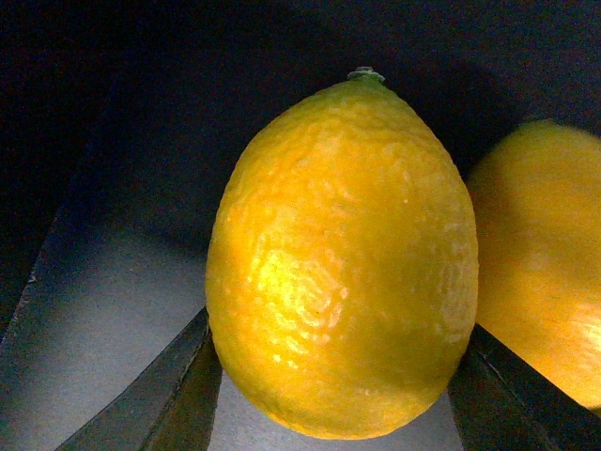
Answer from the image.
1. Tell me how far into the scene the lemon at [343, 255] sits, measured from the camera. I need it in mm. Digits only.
65
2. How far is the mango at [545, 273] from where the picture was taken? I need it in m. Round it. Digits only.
0.09
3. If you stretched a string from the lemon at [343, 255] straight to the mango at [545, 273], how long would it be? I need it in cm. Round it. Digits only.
6
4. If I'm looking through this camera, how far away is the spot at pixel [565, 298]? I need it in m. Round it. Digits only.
0.09
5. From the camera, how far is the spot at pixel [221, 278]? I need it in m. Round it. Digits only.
0.07
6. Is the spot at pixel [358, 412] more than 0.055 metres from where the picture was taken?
yep
